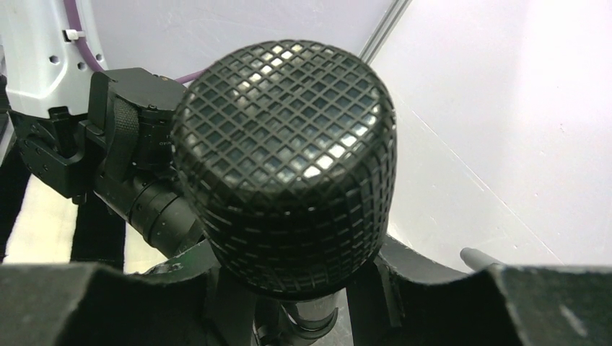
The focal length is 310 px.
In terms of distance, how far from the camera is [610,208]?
0.470m

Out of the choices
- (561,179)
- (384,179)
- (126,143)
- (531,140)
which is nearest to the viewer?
(384,179)

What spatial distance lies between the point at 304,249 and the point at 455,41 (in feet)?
2.557

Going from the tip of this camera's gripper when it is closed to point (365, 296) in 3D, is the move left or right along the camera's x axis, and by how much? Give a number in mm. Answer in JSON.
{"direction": "right", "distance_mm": 18}

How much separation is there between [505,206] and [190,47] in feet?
2.435

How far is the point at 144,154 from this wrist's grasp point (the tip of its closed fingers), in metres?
0.138

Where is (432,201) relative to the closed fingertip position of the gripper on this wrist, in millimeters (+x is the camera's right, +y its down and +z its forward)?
(291, 45, 553)

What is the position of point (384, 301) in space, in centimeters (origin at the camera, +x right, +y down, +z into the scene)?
(1.6, 2.6, 6.3)

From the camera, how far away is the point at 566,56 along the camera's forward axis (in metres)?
0.528

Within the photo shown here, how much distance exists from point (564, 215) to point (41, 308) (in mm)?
667

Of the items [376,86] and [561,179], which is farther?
[561,179]

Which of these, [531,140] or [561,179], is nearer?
[561,179]

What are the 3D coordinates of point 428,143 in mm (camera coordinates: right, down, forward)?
(288, -71, 725)

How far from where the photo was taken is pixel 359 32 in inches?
32.92

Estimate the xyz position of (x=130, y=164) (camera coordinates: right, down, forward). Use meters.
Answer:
(-0.128, -0.007, 0.229)

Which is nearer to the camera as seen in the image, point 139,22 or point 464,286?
point 464,286

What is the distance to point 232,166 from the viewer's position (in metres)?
0.057

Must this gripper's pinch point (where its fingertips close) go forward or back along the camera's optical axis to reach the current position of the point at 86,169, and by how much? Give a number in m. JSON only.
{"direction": "forward", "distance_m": 0.101}

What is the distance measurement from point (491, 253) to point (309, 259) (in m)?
0.656

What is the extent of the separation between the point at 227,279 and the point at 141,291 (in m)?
0.038

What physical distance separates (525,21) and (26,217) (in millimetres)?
840

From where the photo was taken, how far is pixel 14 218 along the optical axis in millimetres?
354

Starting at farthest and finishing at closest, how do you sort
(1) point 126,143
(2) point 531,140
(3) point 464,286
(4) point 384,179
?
(2) point 531,140, (1) point 126,143, (4) point 384,179, (3) point 464,286

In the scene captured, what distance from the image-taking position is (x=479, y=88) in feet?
2.106

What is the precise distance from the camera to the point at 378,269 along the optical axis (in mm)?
76

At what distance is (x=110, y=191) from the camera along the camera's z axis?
24.7 cm

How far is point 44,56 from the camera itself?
0.734 feet
